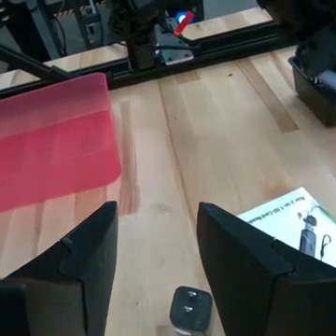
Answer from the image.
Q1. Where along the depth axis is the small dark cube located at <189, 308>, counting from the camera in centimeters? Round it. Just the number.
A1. 25

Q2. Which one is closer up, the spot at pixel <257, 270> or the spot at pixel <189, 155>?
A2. spot at pixel <257, 270>

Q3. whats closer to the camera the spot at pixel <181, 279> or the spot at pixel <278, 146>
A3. spot at pixel <181, 279>

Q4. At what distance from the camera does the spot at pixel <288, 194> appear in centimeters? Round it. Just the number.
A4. 34

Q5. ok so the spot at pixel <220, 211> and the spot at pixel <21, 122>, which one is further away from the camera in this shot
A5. spot at pixel <21, 122>

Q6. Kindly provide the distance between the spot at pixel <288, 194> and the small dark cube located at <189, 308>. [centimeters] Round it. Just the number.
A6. 16

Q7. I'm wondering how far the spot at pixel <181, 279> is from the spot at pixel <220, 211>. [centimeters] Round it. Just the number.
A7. 23

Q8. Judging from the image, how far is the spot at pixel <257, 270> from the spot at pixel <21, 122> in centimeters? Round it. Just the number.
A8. 52

